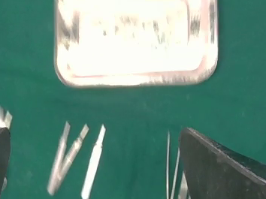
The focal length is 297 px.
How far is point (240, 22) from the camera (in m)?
0.38
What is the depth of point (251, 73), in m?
0.38
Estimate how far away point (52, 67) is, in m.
0.51
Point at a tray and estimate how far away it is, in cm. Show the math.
Location: (137, 22)
Opposite edges: (55, 26), (217, 21)
Size in the image = √((217 − 55)² + (26 − 21)²) = 162 px
Actual size ≈ 25.7 cm
Depth = focal length × actual size ÷ size in the image = 297 × 25.7 ÷ 162 = 47.1 cm
